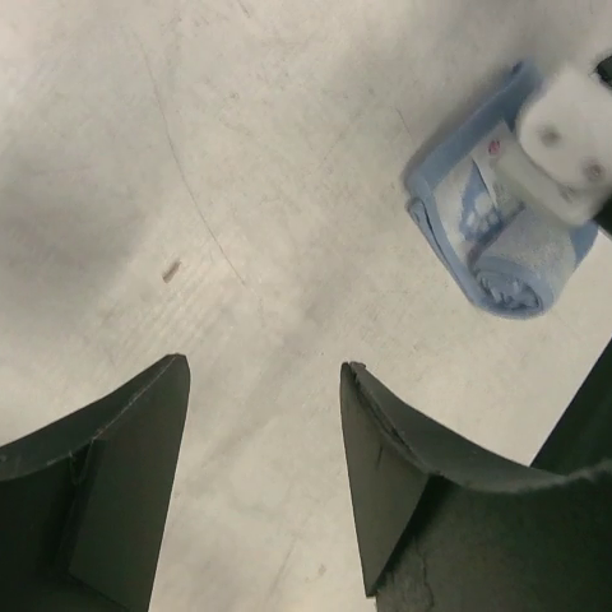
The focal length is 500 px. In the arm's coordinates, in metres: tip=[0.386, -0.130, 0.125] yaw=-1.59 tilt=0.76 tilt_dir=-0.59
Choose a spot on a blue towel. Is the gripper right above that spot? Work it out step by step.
Blue towel: pixel (513, 260)
Where the gripper would land: (168, 293)
Offset right in the image ≈ 0.189 m
Offset up in the image ≈ 0.010 m
Image right, in the arm's axes = (cos(yaw), sin(yaw)) = (cos(-1.59), sin(-1.59)) = (-0.019, -1.000)
Image up, in the arm's axes = (-sin(yaw), cos(yaw)) = (1.000, -0.019)
Move = offset right × image right + offset up × image up = 0.189 × (-0.019, -1.000) + 0.010 × (1.000, -0.019) = (0.006, -0.189) m
Goal = tip + move = (0.386, -0.130) + (0.006, -0.189) = (0.392, -0.319) m
Length of the move = √(0.006² + (-0.189)²) = 0.189 m
Lined up (within 0.02 m)? 0.189 ≥ 0.02, so no
